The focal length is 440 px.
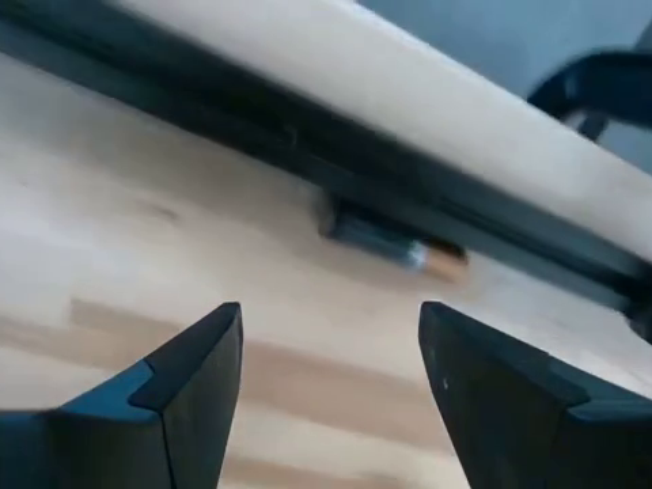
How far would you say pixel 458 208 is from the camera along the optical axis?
0.138 metres

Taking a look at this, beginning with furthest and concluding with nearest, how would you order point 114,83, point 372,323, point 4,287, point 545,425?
point 372,323, point 4,287, point 114,83, point 545,425

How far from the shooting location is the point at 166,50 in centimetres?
10.7

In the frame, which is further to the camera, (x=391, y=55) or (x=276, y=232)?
(x=276, y=232)

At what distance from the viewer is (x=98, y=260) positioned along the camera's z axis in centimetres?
13.8

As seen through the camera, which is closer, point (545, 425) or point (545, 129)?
point (545, 425)

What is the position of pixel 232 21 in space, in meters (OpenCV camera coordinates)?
(-0.023, -0.056, 0.109)

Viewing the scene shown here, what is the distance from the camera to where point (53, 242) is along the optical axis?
0.433ft

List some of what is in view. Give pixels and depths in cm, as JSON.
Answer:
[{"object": "dark frame rail", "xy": [262, 129], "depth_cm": 11.8}]

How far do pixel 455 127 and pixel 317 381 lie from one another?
10.9 cm

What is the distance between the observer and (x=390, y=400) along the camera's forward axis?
190 millimetres

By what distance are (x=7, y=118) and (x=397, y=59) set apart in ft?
0.355

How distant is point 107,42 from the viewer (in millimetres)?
103

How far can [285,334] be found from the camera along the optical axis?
0.165 m

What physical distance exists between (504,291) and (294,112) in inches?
4.37

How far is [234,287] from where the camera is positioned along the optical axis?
5.98 inches

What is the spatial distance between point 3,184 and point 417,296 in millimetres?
142

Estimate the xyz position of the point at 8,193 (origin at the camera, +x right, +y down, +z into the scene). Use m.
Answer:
(-0.094, -0.015, 0.123)
